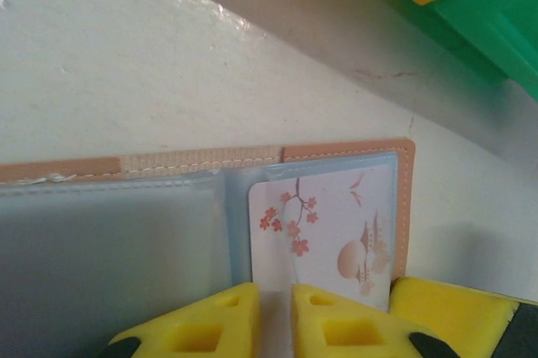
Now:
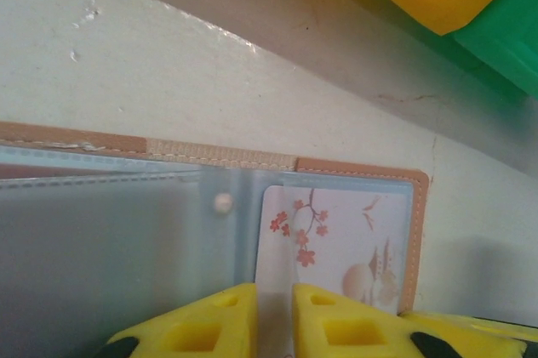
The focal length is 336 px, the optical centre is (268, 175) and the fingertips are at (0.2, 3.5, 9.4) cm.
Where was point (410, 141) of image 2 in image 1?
[388, 120]
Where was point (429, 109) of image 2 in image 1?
[407, 87]
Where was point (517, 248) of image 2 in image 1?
[503, 235]
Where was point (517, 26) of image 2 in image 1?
out of view
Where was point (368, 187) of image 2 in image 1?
[353, 164]
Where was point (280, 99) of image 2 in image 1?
[249, 69]
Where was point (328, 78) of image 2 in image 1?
[302, 49]
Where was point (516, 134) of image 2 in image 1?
[493, 118]
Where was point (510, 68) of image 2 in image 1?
[491, 44]
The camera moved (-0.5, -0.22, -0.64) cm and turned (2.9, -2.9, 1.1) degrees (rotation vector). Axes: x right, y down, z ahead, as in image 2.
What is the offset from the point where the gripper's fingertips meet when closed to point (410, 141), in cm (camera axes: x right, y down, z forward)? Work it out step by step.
Match in image 1: (388, 120)
Lens distortion: small
Without the rotation = (388, 120) rotated by (-2.9, 2.9, -1.1) degrees = (406, 134)
Disparity in y = 134 - 141 = -7 px, too small to triangulate
Depth by eye ≈ 13.3 cm
Right of the camera = (x - centre x) · depth / focal length = (410 - 268) · 13.3 / 336 = 5.6 cm
Down from the camera = (y - centre y) · depth / focal length = (141 - 175) · 13.3 / 336 = -1.3 cm
Offset = (right, down, depth) - fingertips = (5.6, -1.3, 13.3) - (0.2, 3.5, 9.4) = (5.4, -4.8, 3.9) cm
Would closing now pinch that exact spot? no
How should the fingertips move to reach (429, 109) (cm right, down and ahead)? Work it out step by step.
Match in image 1: (407, 87)
Lens distortion: small
Without the rotation = (407, 87) rotated by (-2.9, 2.9, -1.1) degrees = (424, 100)
Disparity in y = 100 - 109 = -9 px, too small to triangulate
Depth by eye ≈ 13.9 cm
Right of the camera = (x - centre x) · depth / focal length = (429 - 268) · 13.9 / 336 = 6.7 cm
Down from the camera = (y - centre y) · depth / focal length = (109 - 175) · 13.9 / 336 = -2.7 cm
Offset = (right, down, depth) - fingertips = (6.7, -2.7, 13.9) - (0.2, 3.5, 9.4) = (6.5, -6.2, 4.5) cm
Would closing now pinch that exact spot? no
